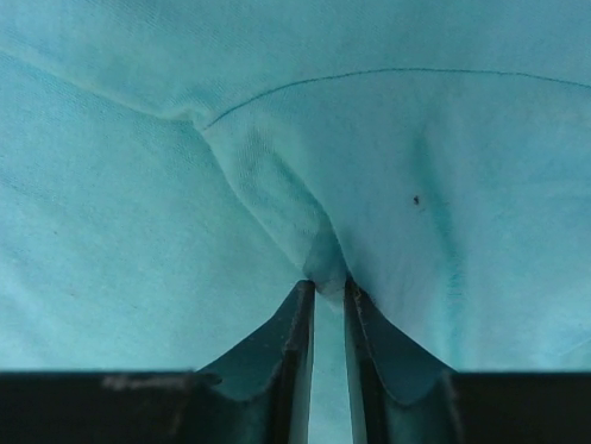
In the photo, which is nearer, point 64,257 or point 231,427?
point 231,427

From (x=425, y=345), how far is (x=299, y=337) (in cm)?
9.2

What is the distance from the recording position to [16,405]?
34 mm

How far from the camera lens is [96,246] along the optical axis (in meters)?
0.140

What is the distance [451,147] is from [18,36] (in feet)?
0.354

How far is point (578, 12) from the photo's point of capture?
112 millimetres

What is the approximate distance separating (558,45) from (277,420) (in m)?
0.115

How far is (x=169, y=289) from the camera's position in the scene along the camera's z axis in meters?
0.151

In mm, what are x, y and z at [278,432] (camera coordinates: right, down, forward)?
(-2, 27, 60)

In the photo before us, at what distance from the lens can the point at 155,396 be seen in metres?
0.034

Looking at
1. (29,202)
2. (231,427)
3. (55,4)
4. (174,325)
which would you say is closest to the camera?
(231,427)

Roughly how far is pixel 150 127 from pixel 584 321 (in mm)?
171

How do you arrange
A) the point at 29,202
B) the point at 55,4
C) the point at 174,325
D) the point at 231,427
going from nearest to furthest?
1. the point at 231,427
2. the point at 55,4
3. the point at 29,202
4. the point at 174,325

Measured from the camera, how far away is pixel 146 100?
11.6 centimetres

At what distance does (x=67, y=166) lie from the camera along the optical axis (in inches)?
4.96

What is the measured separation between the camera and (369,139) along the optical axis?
0.126 metres

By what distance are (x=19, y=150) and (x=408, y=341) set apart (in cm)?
10.6

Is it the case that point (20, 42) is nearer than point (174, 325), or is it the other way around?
point (20, 42)

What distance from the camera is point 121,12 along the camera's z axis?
10.3 cm

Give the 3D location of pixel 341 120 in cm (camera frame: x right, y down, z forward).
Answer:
(1.2, -2.7, 12.2)

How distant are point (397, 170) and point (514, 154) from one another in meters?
0.035

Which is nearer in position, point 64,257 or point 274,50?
point 274,50

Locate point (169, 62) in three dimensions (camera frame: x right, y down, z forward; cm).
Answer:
(-2.9, -3.7, 11.0)
